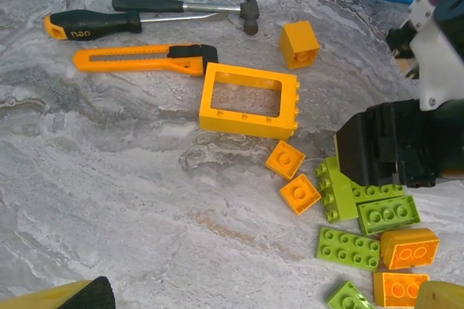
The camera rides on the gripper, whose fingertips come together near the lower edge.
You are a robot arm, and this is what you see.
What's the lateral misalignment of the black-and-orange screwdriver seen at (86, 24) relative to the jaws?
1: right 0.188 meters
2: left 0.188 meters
2
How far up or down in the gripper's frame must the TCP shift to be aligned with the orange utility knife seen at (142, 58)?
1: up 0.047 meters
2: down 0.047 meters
1
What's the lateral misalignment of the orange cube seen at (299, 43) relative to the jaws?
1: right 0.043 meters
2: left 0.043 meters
1
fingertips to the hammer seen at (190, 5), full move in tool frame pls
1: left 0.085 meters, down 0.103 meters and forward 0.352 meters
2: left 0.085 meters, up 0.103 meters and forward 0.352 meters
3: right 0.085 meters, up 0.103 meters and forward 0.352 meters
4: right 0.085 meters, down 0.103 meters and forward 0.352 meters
2
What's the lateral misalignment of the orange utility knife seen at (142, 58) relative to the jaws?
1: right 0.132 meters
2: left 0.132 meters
2
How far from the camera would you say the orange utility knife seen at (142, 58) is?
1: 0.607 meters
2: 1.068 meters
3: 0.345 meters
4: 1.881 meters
3
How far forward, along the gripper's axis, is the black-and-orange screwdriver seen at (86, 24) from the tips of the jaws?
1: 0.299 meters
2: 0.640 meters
1
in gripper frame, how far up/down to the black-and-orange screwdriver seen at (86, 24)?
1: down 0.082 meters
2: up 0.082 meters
2
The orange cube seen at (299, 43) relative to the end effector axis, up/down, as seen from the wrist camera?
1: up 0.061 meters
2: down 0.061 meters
1
